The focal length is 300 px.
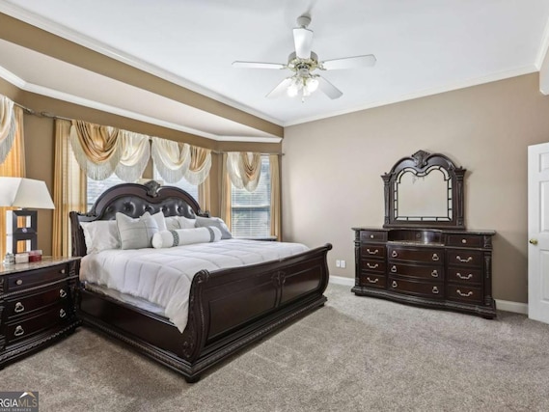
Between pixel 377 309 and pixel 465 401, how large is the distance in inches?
72.5

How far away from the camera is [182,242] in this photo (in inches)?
149

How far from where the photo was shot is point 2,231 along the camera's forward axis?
3.17 m

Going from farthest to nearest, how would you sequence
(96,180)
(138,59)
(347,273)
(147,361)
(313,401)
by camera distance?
(347,273), (96,180), (138,59), (147,361), (313,401)

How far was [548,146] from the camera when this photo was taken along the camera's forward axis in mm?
3179

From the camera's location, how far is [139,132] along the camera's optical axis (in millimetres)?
4616

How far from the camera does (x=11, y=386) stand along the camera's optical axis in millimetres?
2238

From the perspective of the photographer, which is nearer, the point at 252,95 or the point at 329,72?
the point at 329,72

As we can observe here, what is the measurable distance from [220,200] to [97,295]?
9.54 ft

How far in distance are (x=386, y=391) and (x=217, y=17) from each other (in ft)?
10.6

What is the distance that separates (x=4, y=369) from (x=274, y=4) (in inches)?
143

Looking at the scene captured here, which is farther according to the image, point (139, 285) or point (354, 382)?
point (139, 285)

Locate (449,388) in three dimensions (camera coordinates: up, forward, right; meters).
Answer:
(-1.29, 2.09, 1.24)

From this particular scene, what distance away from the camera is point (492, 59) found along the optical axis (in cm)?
330

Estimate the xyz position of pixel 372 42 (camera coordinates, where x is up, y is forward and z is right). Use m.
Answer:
(1.64, 2.98, 0.99)

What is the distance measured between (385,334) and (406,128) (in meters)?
2.94

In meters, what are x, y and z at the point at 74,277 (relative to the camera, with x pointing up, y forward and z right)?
(-0.74, 3.18, -2.05)

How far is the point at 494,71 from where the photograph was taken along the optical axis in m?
3.59

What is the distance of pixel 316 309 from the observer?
12.3 ft

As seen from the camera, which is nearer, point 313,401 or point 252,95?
point 313,401

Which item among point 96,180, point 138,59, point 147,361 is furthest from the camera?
point 96,180

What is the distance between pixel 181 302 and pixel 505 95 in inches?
171

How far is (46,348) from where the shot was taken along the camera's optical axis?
280cm
